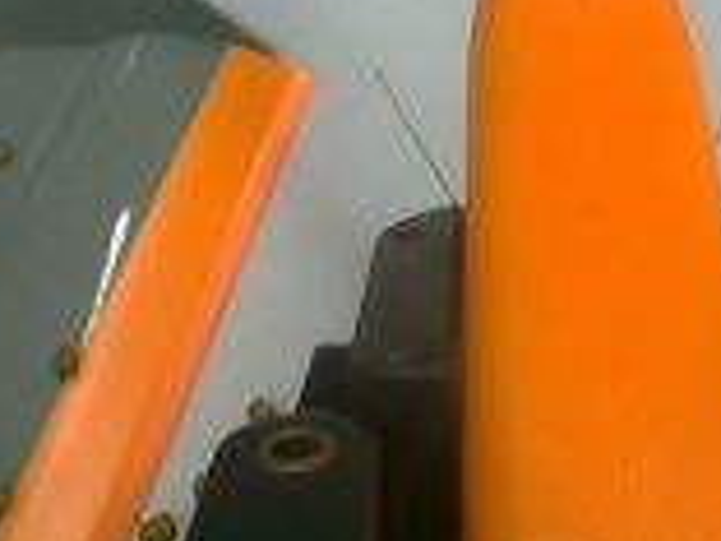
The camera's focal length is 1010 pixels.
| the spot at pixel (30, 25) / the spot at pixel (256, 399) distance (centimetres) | 9.7 |
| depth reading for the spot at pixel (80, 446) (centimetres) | 15.7 |
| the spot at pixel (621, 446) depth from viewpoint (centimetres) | 7.3 |
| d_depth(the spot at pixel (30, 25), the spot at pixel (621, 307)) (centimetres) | 13.0 |
